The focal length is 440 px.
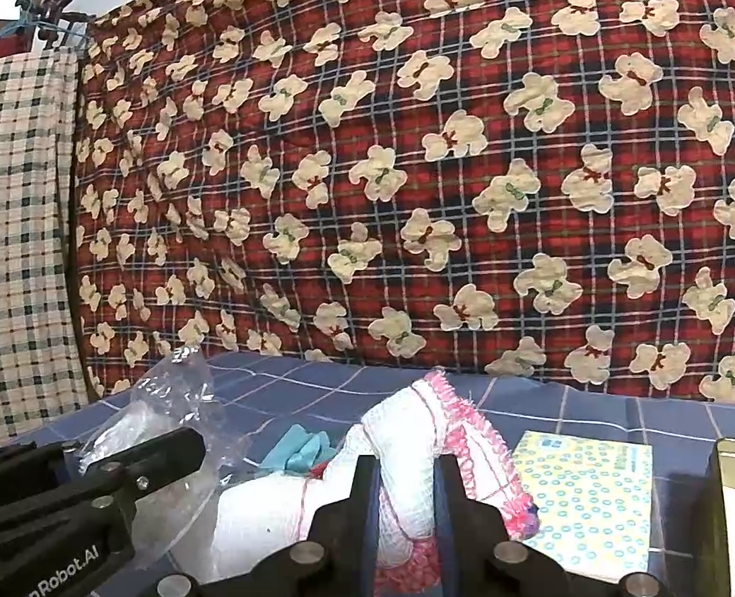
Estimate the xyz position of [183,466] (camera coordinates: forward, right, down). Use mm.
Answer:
(146, -72, 61)

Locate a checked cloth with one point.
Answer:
(2, 237)

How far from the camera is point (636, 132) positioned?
1.240 feet

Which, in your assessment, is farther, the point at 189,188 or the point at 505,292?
the point at 189,188

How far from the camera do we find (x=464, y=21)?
1.481 feet

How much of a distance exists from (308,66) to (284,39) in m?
0.085

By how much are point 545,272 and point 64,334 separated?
98.7cm

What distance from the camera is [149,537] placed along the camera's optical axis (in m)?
0.126

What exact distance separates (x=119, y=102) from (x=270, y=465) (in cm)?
83.7

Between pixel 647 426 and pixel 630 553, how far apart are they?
266 millimetres

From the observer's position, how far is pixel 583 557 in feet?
0.469

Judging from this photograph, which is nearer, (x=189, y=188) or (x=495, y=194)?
(x=495, y=194)

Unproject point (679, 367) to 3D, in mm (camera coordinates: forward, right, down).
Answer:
(408, 363, 69)

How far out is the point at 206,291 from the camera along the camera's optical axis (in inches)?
29.00

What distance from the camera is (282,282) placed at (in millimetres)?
620

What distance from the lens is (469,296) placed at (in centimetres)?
49.8

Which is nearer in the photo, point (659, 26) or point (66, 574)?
point (66, 574)

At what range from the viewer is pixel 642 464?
20.3 cm
